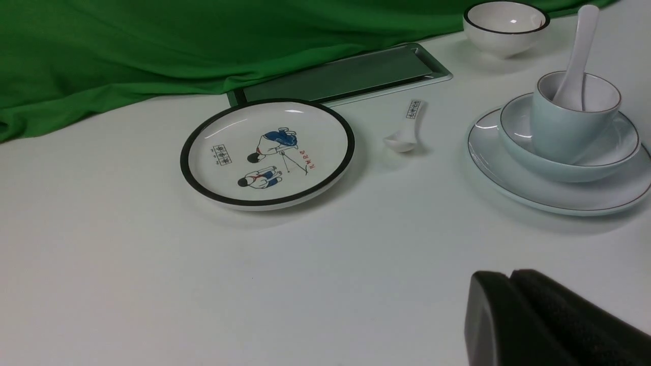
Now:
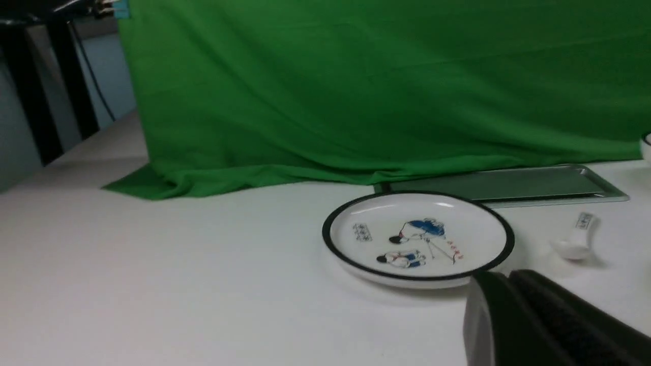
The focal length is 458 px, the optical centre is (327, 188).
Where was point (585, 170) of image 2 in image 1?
[418, 48]
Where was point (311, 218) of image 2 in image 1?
[168, 144]
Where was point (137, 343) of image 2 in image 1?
[19, 318]
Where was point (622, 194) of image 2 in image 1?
[447, 72]
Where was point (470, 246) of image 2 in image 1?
[319, 153]
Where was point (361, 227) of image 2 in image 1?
[219, 149]
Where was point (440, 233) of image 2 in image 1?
[293, 142]
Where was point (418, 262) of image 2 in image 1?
[275, 179]
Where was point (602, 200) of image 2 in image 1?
[430, 82]
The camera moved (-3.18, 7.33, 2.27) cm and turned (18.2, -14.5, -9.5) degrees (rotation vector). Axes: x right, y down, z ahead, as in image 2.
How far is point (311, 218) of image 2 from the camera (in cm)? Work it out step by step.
Match in image 1: (168, 144)
Lens distortion: small
With the camera's turn undone = (168, 144) rotated by (-18.2, 14.5, 9.5) degrees = (286, 274)
Shift in y = 274 − 218 = 56 px
Pixels from centre = 274 − 188 = 86 px
Depth = (focal length × move down − pixels from centre × move ahead) ÷ shift = (458 × 7.33 − 86 × 2.27) ÷ 56 = (3357.14 − 195.22) ÷ 56 = 3161.92 ÷ 56 = 56.5 cm
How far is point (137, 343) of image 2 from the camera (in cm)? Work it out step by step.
Match in image 1: (19, 318)
Lens distortion: small
With the camera's turn undone = (19, 318) rotated by (-18.2, 14.5, 9.5) degrees = (111, 418)
Shift in y = 418 − 343 = 75 px
Pixels from centre = 418 − 188 = 230 px
Depth = (focal length × move down − pixels from centre × move ahead) ÷ shift = (458 × 7.33 − 230 × 2.27) ÷ 75 = (3357.14 − 522.1) ÷ 75 = 2835.04 ÷ 75 = 37.8 cm
